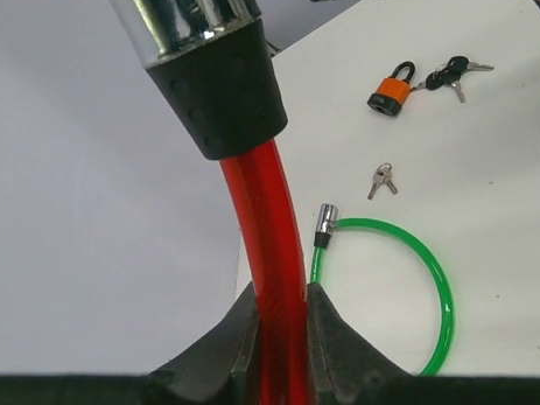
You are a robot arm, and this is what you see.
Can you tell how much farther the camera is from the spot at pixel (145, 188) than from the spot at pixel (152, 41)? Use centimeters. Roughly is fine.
56 centimetres.
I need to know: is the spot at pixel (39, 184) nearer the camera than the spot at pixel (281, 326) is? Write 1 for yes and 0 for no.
0
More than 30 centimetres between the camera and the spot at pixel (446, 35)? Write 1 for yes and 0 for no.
1
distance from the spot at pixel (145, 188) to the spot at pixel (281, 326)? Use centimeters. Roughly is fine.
56 centimetres.
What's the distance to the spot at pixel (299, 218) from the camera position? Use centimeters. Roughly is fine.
66 centimetres.
